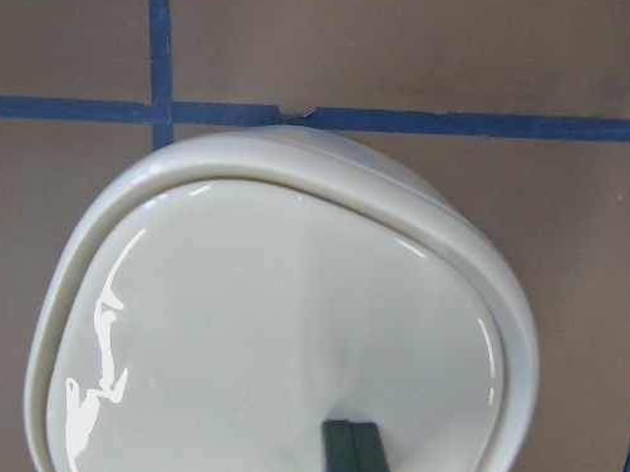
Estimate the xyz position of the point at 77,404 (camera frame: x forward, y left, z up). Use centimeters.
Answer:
(15.5, 6.4, -4.5)

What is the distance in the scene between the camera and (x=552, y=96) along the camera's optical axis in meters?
0.252

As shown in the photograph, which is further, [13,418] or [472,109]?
[13,418]

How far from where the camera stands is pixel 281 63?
0.255 metres

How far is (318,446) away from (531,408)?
0.056m

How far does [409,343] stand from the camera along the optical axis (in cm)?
14.4

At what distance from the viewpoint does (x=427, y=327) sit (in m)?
0.142

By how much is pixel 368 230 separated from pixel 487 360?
1.77 inches

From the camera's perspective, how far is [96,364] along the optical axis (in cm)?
15.1

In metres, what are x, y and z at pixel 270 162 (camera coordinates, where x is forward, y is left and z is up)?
(0.134, 0.010, 0.017)

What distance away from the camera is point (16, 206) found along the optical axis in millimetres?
281

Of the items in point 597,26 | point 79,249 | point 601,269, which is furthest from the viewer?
point 601,269

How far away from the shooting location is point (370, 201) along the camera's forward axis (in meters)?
0.135

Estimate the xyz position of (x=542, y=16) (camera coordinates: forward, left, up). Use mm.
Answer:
(244, -95, 92)

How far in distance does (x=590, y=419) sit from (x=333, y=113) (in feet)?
0.652

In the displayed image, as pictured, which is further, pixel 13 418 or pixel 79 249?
pixel 13 418

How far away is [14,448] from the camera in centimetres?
32.0

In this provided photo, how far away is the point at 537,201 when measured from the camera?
264 millimetres

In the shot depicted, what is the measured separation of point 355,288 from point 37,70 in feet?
0.664

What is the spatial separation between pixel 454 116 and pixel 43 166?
0.192 meters

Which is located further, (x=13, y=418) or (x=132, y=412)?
(x=13, y=418)

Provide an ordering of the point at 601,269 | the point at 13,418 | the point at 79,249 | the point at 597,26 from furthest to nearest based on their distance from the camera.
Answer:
the point at 13,418, the point at 601,269, the point at 597,26, the point at 79,249

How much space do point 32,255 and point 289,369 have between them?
19.5 cm
